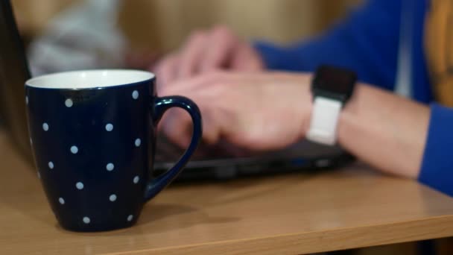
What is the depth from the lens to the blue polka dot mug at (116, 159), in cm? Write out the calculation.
Opposite edges: (29, 137), (201, 137)
True size across the view ≈ 11.9 cm
Size in the image = 201 − 29 = 172 px
Focal length ≈ 1290 px
Distance from the camera = focal length × true size ÷ size in the image = 1290 × 11.9 ÷ 172 = 89.2 cm
